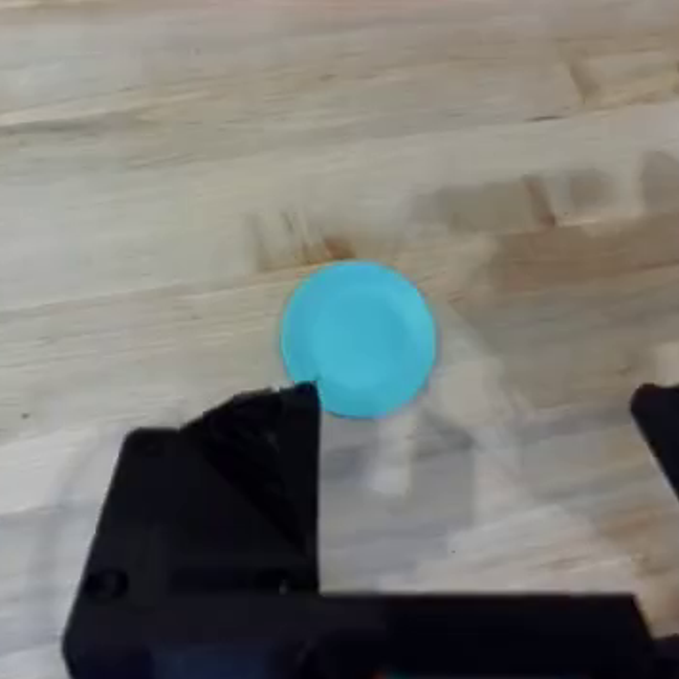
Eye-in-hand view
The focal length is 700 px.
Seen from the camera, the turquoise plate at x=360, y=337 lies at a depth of 20.2 in.
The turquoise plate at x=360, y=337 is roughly 4.5 in across.
